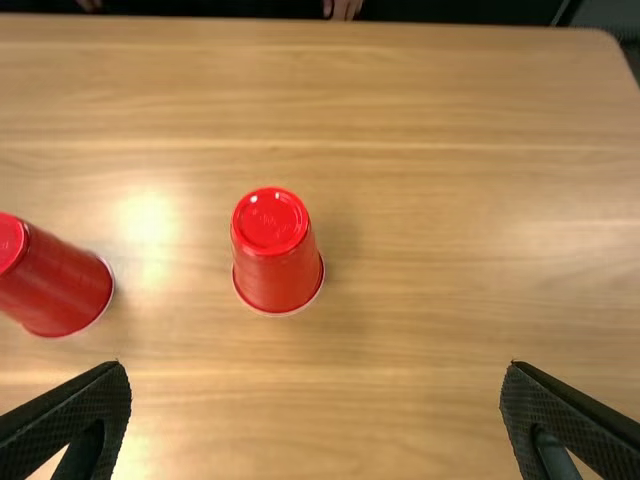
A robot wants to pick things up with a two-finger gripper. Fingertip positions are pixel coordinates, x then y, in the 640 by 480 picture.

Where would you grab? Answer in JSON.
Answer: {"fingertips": [[222, 254], [322, 240]]}

